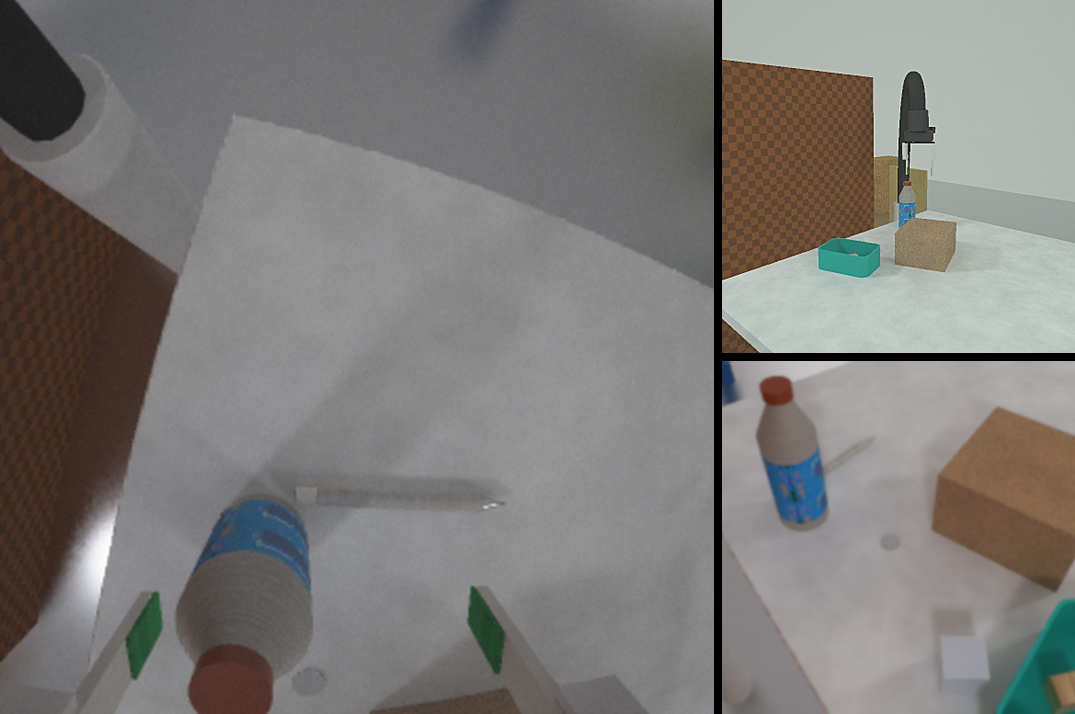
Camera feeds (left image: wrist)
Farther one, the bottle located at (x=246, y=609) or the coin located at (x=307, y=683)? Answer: The coin.
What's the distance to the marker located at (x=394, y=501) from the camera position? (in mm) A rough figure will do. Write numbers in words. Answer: Three hundred forty-one millimetres.
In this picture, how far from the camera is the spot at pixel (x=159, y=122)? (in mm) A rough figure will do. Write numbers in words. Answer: One thousand one hundred twenty millimetres.
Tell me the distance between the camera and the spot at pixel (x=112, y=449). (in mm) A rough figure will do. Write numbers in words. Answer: One thousand one hundred ten millimetres.
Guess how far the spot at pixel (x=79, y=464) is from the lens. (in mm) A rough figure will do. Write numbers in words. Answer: One thousand one hundred one millimetres.
